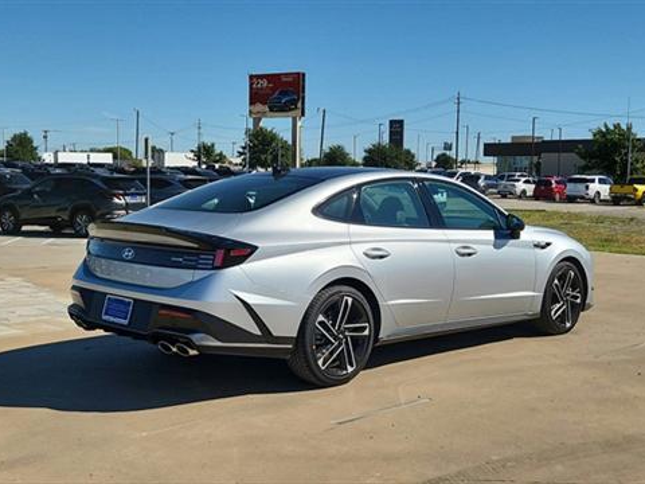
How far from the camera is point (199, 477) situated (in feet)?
13.0

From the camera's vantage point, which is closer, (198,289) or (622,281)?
(198,289)

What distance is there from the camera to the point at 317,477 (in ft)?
13.1

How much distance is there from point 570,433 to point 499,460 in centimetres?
68

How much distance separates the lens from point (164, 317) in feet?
16.4

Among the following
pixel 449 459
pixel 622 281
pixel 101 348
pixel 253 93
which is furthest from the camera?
pixel 253 93

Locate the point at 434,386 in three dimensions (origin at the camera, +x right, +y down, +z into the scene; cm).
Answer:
(79, 102, 560)

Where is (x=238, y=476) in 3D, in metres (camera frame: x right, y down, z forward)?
(-0.42, 1.16, 3.99)

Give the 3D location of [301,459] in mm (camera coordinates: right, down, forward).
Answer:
(-109, 1145, 4230)

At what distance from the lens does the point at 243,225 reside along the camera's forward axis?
204 inches

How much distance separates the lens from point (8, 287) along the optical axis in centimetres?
1011

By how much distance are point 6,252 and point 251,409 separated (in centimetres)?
1136

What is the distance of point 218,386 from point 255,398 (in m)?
0.41

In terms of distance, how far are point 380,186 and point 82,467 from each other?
2.99 m

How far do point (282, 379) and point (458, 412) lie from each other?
4.41 feet

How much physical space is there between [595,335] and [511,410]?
2.70 metres

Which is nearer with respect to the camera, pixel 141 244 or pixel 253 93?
pixel 141 244

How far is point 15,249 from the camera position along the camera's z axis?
15675mm

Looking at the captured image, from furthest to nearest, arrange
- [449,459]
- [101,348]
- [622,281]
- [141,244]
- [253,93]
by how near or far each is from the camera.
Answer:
[253,93] > [622,281] > [101,348] > [141,244] > [449,459]

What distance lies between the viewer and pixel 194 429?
15.3ft

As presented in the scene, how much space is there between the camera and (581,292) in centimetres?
756

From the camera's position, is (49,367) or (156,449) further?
(49,367)

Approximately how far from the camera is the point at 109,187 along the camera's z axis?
19.9 meters
